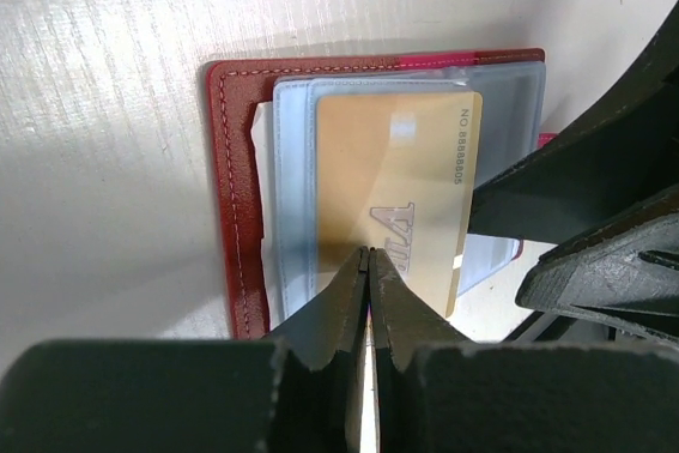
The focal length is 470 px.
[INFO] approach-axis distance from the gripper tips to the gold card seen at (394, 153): 19 millimeters.
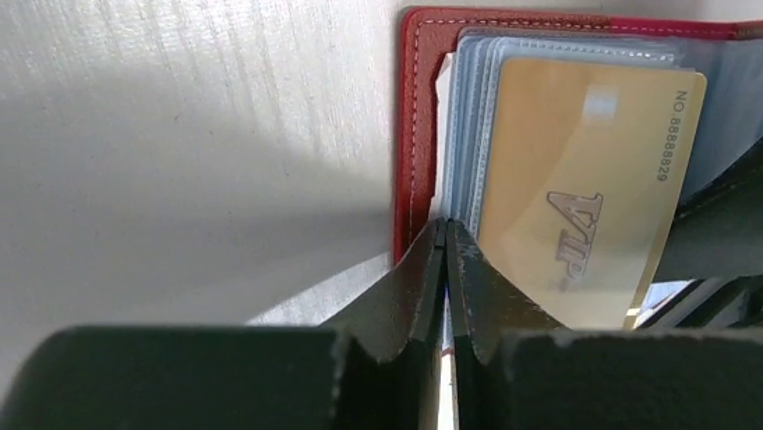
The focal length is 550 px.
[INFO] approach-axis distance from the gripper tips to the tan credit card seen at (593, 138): 11 millimeters.
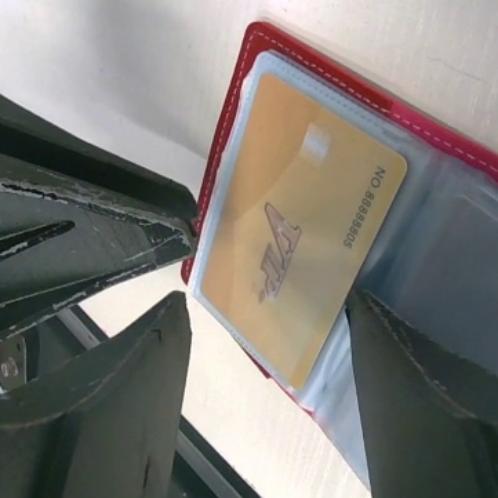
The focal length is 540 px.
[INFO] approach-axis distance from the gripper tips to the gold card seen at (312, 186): 30 millimeters.
